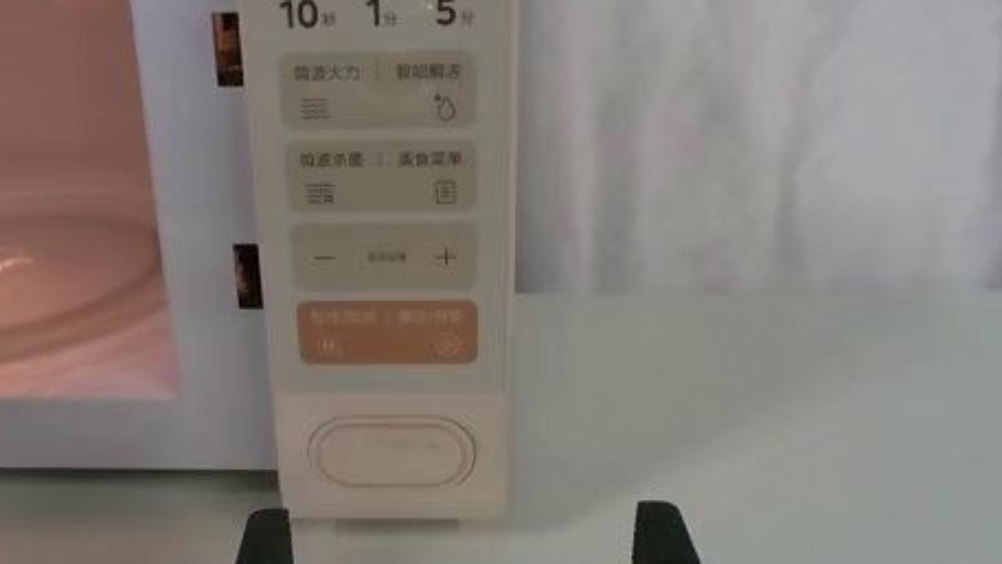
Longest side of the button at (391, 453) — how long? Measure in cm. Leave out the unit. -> 5.7
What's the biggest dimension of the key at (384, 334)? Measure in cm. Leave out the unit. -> 5.8
